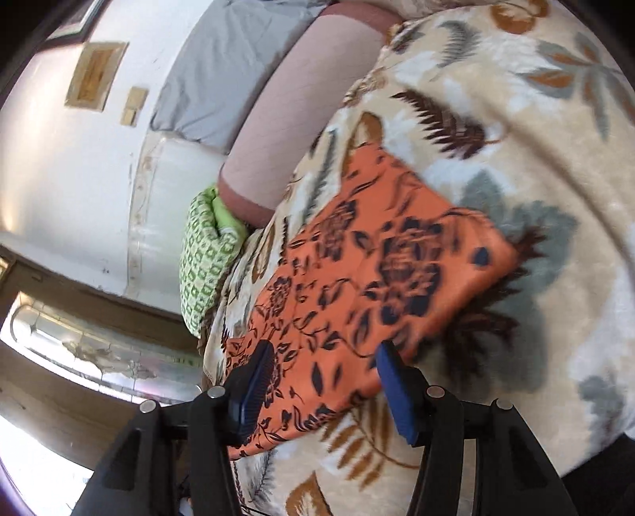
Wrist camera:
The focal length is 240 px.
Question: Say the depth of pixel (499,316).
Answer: around 12.3 centimeters

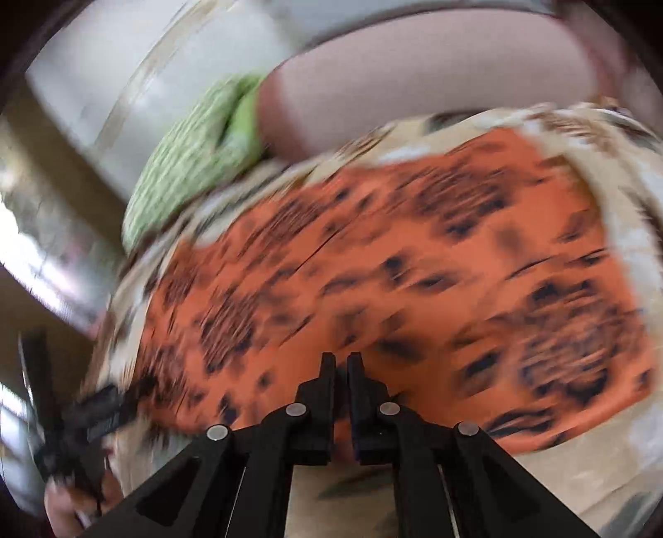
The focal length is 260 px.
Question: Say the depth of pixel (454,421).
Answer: around 9.4 centimeters

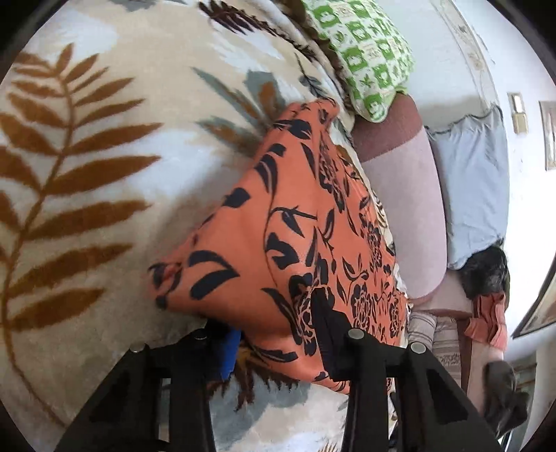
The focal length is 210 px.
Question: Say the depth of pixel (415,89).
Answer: around 47.8 centimeters

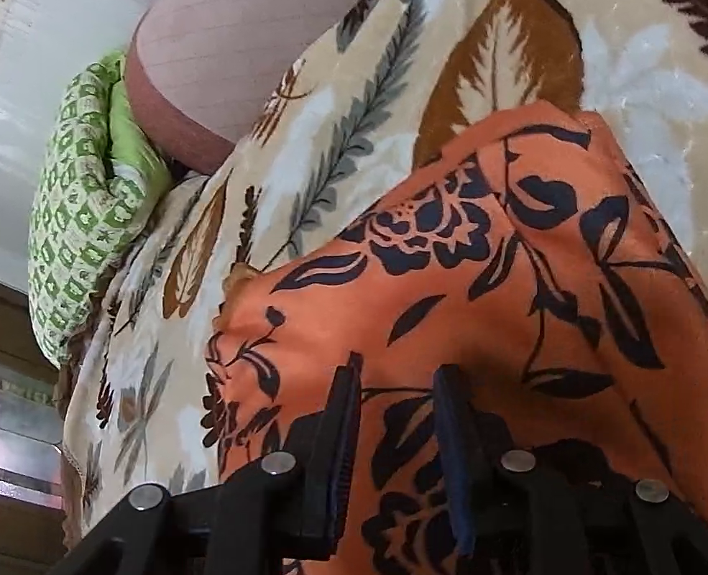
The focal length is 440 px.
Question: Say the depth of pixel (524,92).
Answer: around 20.1 centimeters

